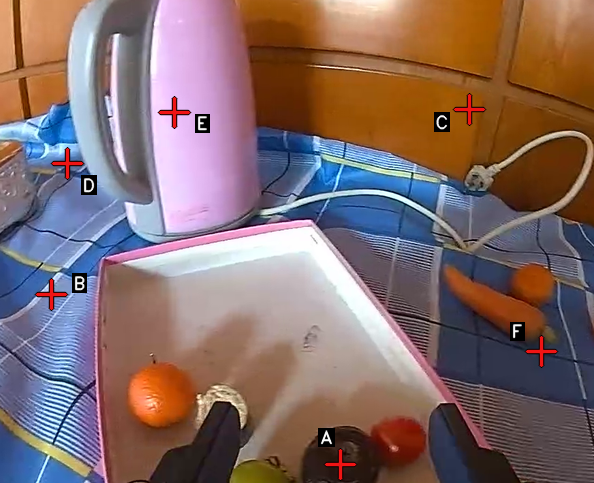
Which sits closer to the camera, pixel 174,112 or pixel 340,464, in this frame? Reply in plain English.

Of pixel 174,112 and pixel 340,464, the lower depth value goes to pixel 340,464.

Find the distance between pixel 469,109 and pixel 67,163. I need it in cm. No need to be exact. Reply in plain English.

Between pixel 469,109 and pixel 67,163, the distance is 57 centimetres.

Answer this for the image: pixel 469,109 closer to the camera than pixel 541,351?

Nope

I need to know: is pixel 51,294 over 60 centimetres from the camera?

Nope

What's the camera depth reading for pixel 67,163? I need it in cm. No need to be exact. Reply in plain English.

The photo places pixel 67,163 at a depth of 57 centimetres.

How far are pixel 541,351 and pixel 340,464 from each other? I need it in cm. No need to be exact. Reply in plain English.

The distance from pixel 541,351 to pixel 340,464 is 21 centimetres.

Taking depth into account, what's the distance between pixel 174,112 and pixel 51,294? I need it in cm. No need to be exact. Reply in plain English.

Measured in 3D, the distance from pixel 174,112 to pixel 51,294 is 19 centimetres.

